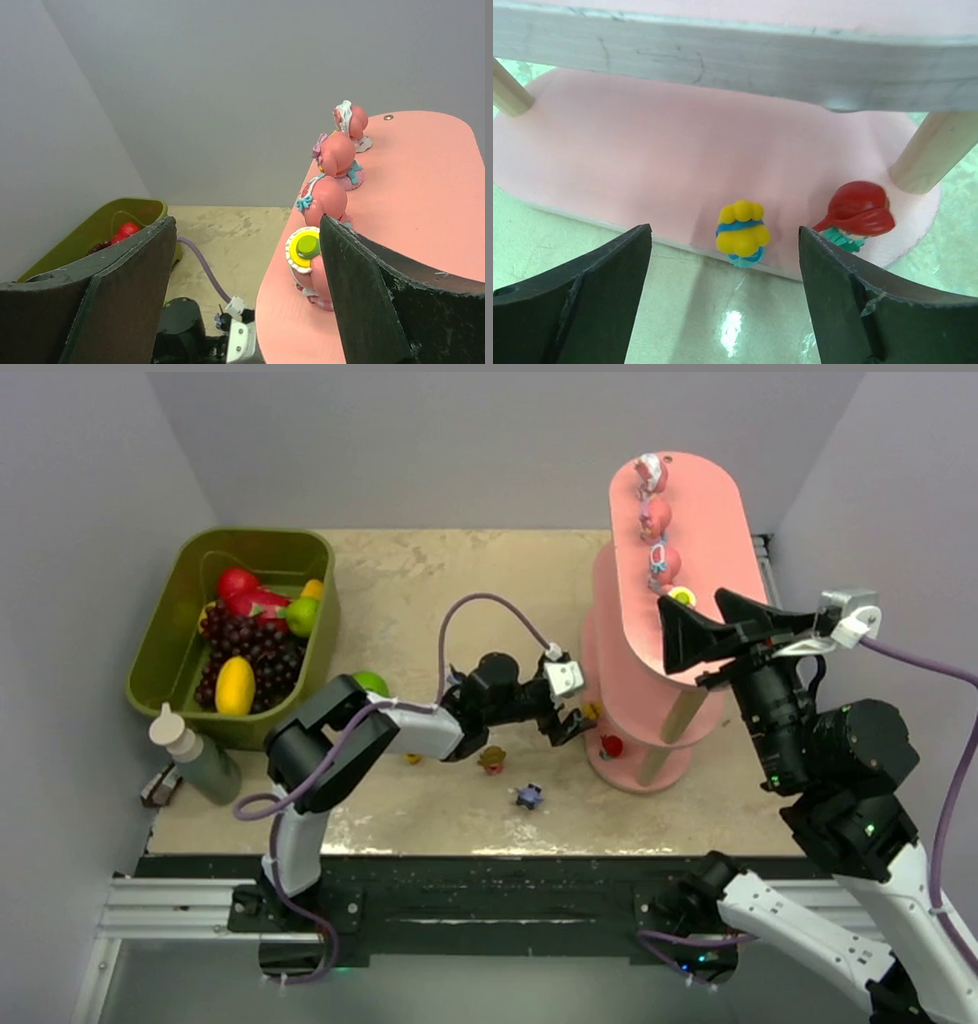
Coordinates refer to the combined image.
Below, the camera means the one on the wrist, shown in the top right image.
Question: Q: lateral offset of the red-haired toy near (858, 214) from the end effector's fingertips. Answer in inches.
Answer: right 2.8in

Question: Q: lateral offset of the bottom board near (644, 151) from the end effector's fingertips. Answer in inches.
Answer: left 2.8in

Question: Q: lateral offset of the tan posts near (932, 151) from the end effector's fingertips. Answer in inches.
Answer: right 4.8in

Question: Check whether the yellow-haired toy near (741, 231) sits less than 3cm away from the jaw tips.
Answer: yes

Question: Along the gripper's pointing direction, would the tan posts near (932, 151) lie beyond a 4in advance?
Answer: no

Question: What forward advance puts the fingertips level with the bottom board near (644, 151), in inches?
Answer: approx. 4.1in

